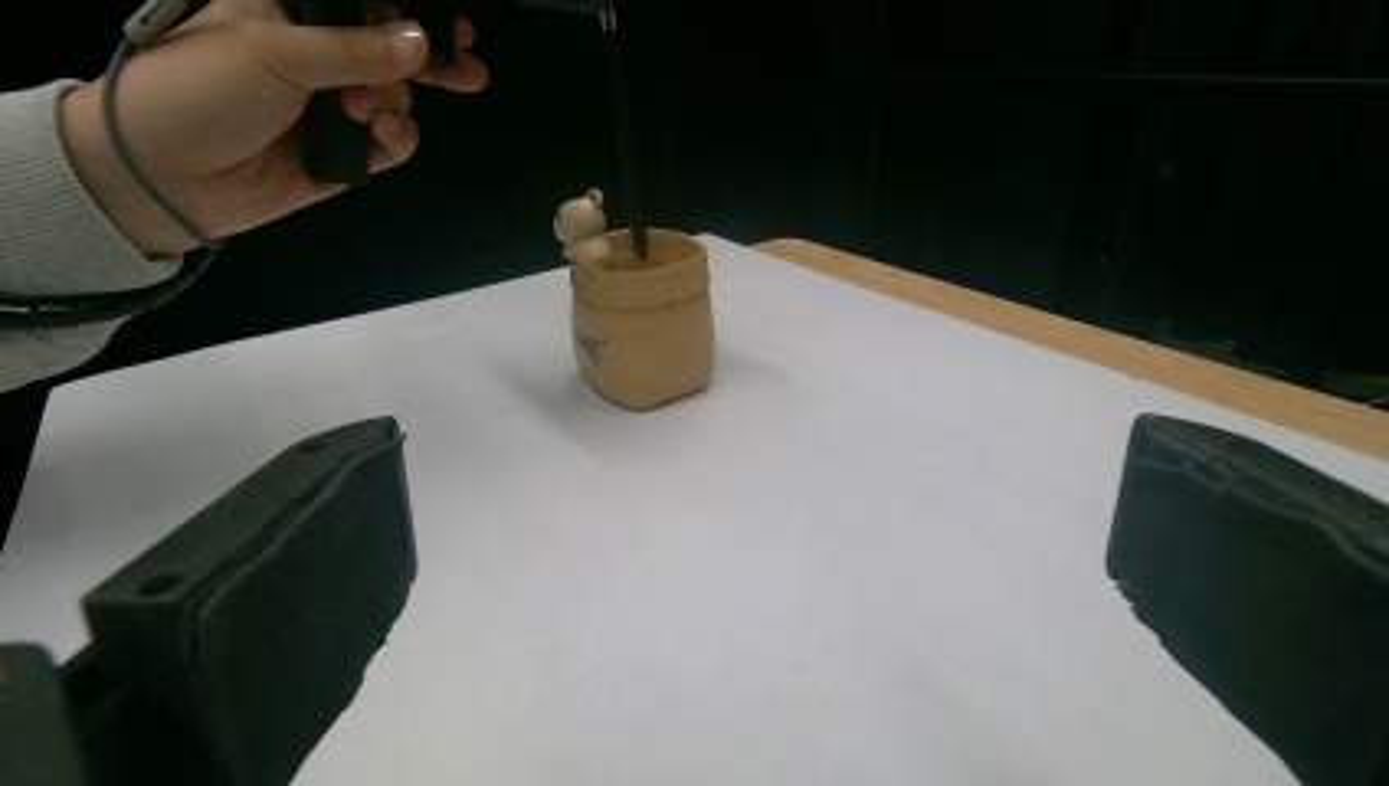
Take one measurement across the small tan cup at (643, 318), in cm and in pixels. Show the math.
True size ~ 7.4 cm
Edges: (571, 325), (708, 312)
Apparent size = sqrt((708 - 571)**2 + (325 - 312)**2) = 138 px
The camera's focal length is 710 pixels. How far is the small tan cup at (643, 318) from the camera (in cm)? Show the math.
Distance from the camera = focal length * true size / apparent size = 710 * 7.4 / 138 = 38.1 cm
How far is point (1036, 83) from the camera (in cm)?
119.4
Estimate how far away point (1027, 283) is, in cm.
150.8
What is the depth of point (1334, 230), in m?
1.580
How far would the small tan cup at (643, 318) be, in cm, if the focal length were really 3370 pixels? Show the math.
Distance from the camera = focal length * true size / apparent size = 3370 * 7.4 / 138 = 180.7 cm
